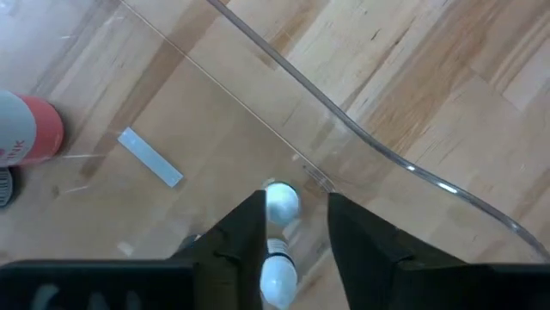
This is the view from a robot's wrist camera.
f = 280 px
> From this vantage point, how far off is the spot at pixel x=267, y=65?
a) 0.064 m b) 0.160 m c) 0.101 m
b
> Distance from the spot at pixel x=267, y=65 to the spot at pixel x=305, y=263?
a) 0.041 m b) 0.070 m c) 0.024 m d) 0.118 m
d
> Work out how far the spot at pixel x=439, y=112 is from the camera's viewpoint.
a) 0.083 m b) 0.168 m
b
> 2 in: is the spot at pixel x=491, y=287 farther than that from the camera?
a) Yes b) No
b
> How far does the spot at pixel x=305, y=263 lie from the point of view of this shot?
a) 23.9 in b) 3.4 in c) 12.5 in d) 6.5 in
d
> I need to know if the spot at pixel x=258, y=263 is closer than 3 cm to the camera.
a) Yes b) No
b
